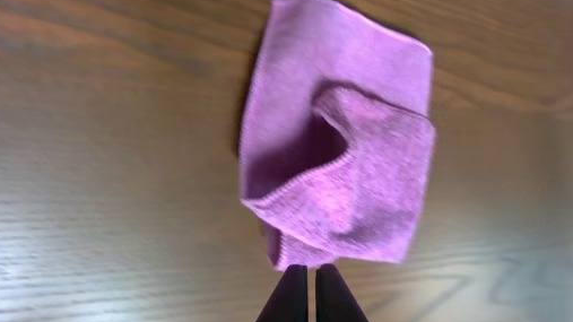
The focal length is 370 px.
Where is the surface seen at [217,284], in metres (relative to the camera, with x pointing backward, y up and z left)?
(-0.257, -0.085, 0.047)

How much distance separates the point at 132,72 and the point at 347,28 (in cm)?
14.3

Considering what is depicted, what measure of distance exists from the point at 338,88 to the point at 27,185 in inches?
7.49

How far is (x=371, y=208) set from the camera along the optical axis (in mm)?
264

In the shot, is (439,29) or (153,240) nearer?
(153,240)

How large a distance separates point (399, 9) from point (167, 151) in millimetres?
210

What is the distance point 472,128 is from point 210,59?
10.43 inches

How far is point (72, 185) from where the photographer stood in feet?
0.683

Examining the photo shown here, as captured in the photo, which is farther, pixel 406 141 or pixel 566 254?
pixel 566 254

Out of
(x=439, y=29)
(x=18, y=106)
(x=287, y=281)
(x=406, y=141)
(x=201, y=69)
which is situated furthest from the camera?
(x=439, y=29)

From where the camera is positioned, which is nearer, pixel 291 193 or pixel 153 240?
pixel 291 193

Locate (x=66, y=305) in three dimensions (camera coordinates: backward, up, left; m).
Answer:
(-0.217, -0.083, 0.126)

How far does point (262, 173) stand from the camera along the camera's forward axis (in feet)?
0.763

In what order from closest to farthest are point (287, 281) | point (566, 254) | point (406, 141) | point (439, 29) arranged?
point (287, 281), point (406, 141), point (439, 29), point (566, 254)

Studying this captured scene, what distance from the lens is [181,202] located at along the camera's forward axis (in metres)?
0.237

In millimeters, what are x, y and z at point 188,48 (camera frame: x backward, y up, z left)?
(-222, 68, 59)

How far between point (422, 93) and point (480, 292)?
0.841 ft

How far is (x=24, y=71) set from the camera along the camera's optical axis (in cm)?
18.9

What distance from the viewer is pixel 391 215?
0.271 metres

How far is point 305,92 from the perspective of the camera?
0.240 meters

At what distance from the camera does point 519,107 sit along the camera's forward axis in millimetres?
383

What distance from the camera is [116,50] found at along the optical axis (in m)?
0.206

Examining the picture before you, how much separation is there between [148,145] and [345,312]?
0.184 meters
